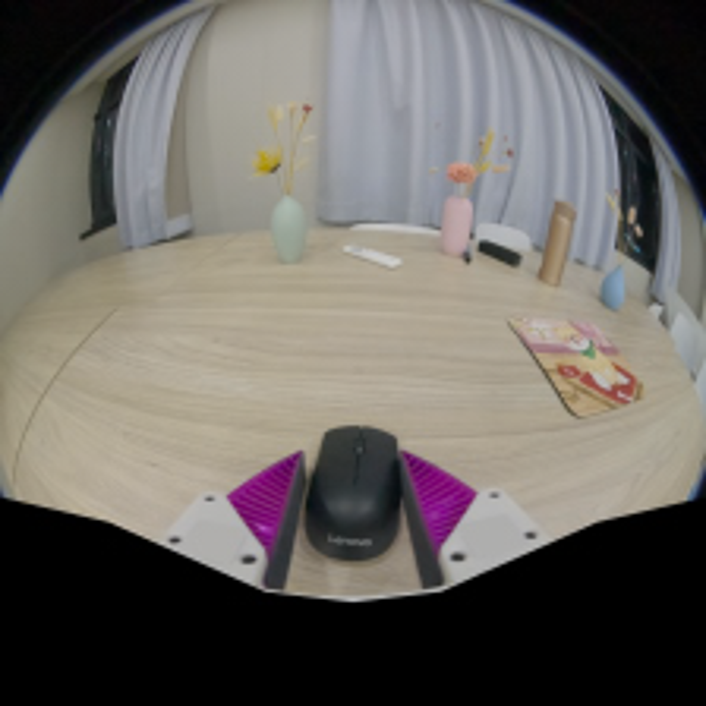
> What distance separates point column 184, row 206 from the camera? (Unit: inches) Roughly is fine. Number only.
39
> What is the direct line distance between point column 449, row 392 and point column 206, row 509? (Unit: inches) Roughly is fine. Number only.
9
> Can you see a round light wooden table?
yes
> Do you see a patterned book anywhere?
yes
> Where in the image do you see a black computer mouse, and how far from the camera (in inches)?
column 354, row 505, 5 inches
